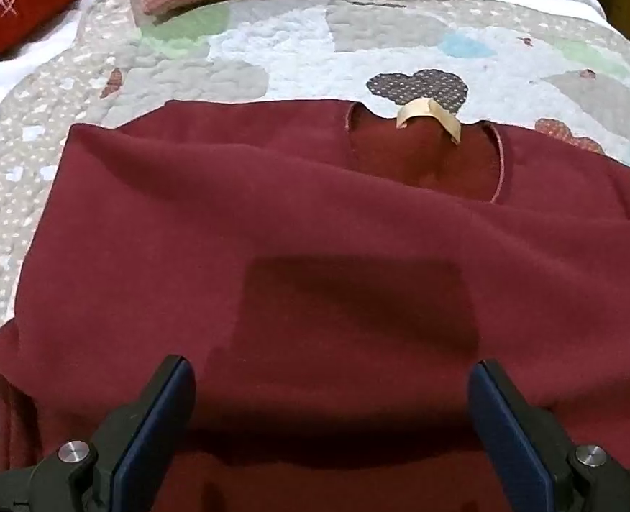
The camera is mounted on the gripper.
Question: Depth to pixel [65, 284], please.
Answer: 6.3 in.

Question: how far between pixel [441, 423] and pixel [521, 16]
Answer: 20.4 in.

Question: How far is pixel [441, 423] from me, looking through this camera?
Answer: 5.5 in.

Question: Estimate the extra distance from the camera to pixel [375, 34] compared with pixel [62, 510].
Answer: 11.5 in.

Question: Between pixel [62, 510] and pixel [65, 284], how far is it?
Answer: 4.8 in.

Question: Is the gap between the camera and pixel [157, 435] smaller than 6 in? Answer yes or no.
Answer: Yes.

